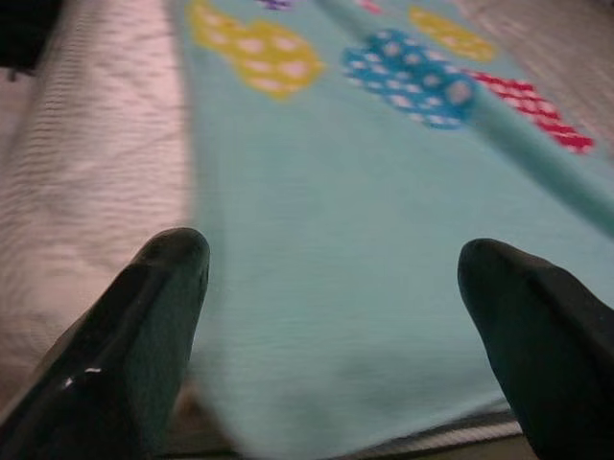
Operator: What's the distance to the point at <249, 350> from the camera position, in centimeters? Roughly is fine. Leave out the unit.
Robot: 15
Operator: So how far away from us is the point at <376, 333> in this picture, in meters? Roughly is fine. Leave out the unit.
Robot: 0.18
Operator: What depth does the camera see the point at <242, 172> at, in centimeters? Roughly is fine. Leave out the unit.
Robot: 21
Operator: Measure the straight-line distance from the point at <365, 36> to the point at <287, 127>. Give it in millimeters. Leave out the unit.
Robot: 213
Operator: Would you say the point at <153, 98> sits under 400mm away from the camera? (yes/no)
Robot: yes
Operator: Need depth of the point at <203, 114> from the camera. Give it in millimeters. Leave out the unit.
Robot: 233
